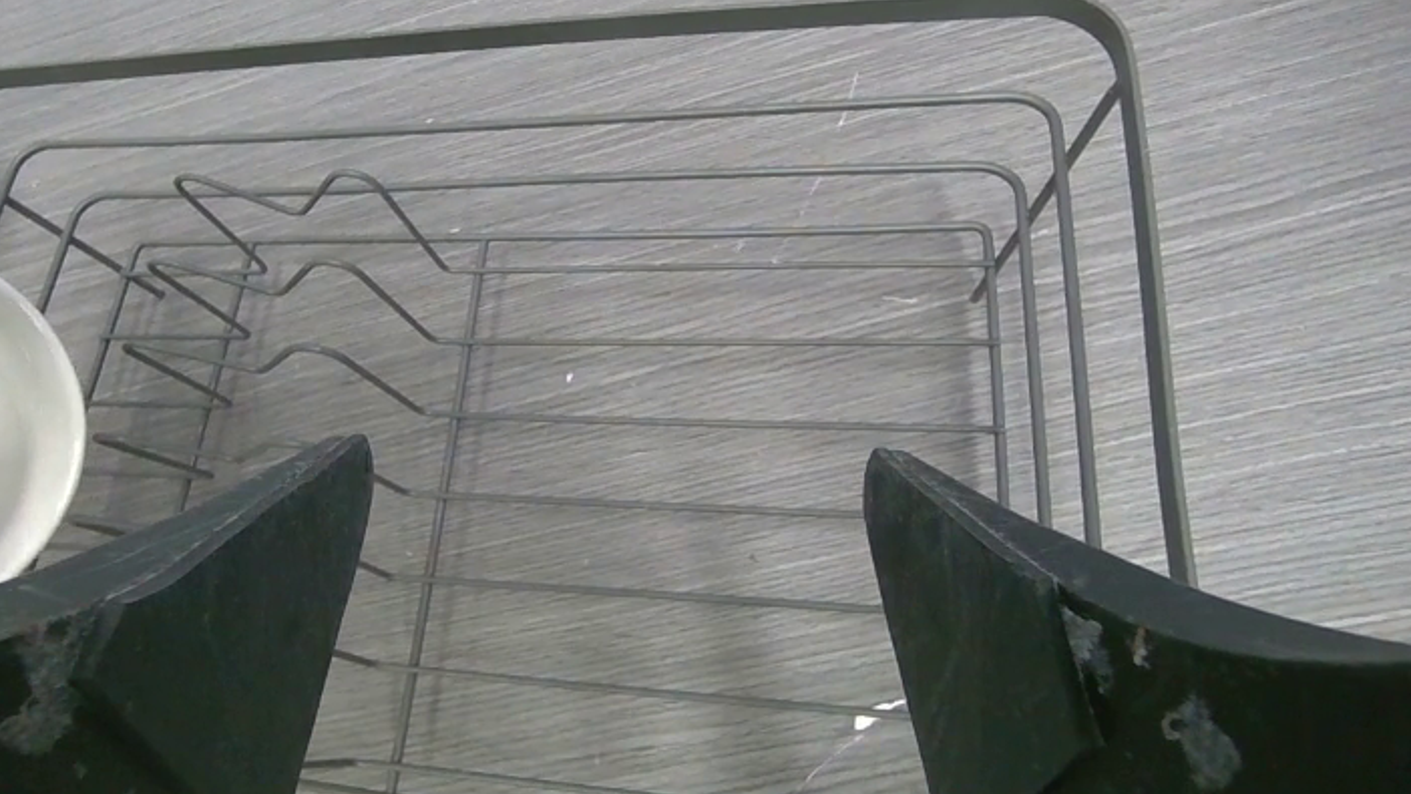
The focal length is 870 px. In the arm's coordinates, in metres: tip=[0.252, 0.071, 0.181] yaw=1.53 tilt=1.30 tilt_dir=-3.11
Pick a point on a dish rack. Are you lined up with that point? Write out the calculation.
Dish rack: pixel (626, 346)
Going straight down, the gripper lands at: (736, 608)
Gap right in the image: about -0.038 m
Gap up in the image: about 0.102 m
Image right, in the arm's axes = (cos(yaw), sin(yaw)) = (cos(1.53), sin(1.53)) = (0.041, 0.999)
Image up, in the arm's axes = (-sin(yaw), cos(yaw)) = (-0.999, 0.041)
Move = gap right * image right + gap up * image up = -0.038 * (0.041, 0.999) + 0.102 * (-0.999, 0.041) = (-0.103, -0.034) m
New position = tip + move = (0.252, 0.071) + (-0.103, -0.034) = (0.149, 0.037) m
Distance to move = sqrt((-0.103)^2 + (-0.034)^2) = 0.108 m
Lined up (within 0.02 m)? 0.108 >= 0.02, so no
